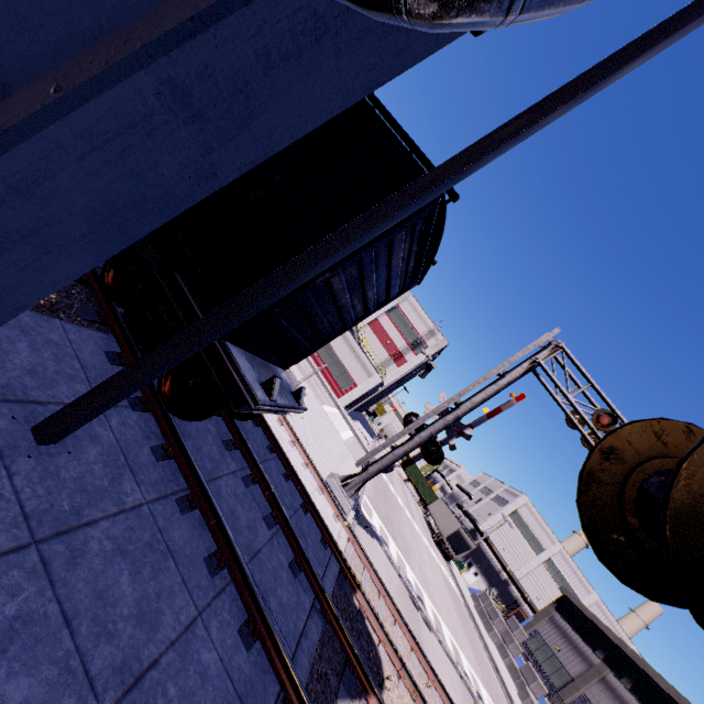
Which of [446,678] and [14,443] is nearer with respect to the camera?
[14,443]

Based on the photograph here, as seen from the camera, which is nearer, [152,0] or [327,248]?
[152,0]

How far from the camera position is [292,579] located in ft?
18.6

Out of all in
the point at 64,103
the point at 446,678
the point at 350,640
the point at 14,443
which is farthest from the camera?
the point at 446,678

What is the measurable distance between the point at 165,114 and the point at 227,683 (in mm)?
4715

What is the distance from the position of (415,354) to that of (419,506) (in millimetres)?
32499

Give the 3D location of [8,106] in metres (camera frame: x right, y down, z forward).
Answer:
(-1.67, -1.19, 1.71)

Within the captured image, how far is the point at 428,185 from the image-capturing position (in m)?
3.22

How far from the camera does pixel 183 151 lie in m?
2.22

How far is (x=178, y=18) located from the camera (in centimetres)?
172

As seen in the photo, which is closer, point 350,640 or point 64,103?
point 64,103

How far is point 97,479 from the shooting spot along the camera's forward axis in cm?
342

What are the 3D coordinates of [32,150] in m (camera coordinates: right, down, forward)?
(-1.61, -1.01, 1.77)

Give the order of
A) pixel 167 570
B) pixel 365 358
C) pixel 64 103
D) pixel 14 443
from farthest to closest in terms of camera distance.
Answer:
pixel 365 358 → pixel 167 570 → pixel 14 443 → pixel 64 103

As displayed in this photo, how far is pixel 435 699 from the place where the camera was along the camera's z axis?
870 centimetres

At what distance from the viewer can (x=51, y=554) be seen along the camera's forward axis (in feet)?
8.64

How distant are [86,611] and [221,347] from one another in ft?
9.19

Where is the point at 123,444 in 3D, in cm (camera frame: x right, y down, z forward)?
(-261, 106, 403)

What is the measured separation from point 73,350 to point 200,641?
347cm

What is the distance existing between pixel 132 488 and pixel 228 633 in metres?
1.85

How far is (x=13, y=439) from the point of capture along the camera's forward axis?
2.90 meters

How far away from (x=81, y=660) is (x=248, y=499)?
3.54m

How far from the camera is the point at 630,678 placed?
32.4 metres
